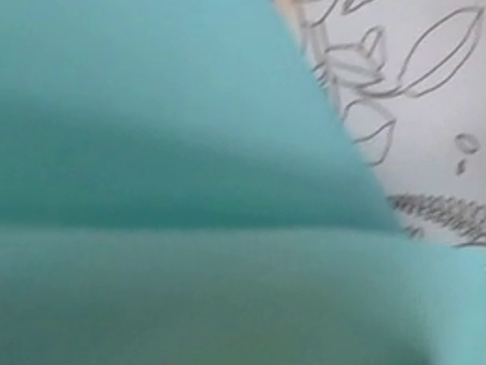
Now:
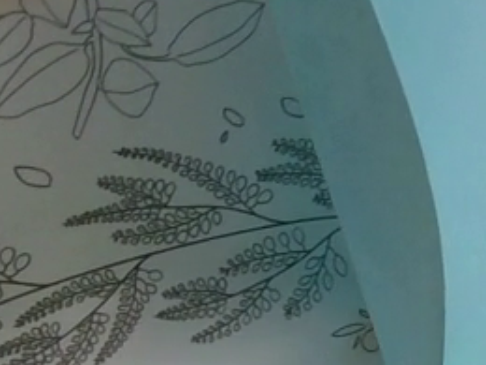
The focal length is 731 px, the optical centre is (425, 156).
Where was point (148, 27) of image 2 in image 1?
[377, 59]
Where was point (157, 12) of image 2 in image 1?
[384, 39]
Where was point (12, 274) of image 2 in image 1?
hidden
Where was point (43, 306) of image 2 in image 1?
out of view
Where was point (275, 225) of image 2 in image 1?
out of view
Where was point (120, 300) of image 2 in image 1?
hidden
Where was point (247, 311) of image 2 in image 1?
out of view
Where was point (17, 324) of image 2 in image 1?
out of view
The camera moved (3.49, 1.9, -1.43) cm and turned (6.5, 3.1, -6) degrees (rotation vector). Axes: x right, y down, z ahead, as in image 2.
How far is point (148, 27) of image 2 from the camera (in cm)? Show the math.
Same point in image 1: (377, 59)
Lens distortion: small
Without the rotation = (377, 59) rotated by (-6.5, -3.1, 6) degrees = (344, 136)
Disparity in x = 344 - 148 = 196 px
Pixels from centre = 344 - 425 = -81 px
Depth = (focal length * move right - pixels from centre * move ahead) / disparity = (731 * 3.49 - (-81) * (-1.43)) / 196 = (2551.19 - 115.83) / 196 = 2435.36 / 196 = 12.4 cm
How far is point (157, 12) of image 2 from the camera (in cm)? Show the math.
Same point in image 1: (384, 39)
Lens distortion: small
Without the rotation = (384, 39) rotated by (-6.5, -3.1, 6) degrees = (353, 117)
Disparity in x = 353 - 157 = 196 px
Pixels from centre = 353 - 425 = -72 px
Depth = (focal length * move right - pixels from centre * move ahead) / disparity = (731 * 3.49 - (-72) * (-1.43)) / 196 = (2551.19 - 102.96) / 196 = 2448.23 / 196 = 12.5 cm
